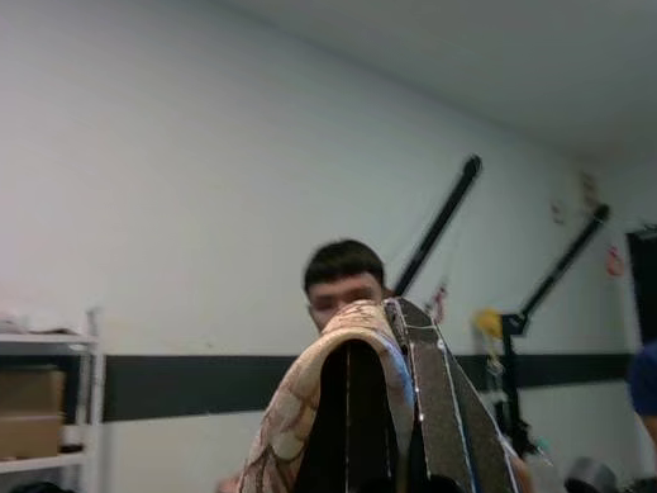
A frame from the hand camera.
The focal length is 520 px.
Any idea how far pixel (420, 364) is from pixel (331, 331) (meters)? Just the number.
0.016
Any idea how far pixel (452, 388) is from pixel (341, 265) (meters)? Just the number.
0.778
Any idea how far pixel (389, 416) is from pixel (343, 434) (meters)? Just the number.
0.007
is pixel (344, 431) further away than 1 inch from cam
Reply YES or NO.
YES.
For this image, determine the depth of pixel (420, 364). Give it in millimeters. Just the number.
79
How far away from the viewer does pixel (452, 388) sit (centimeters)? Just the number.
7.5
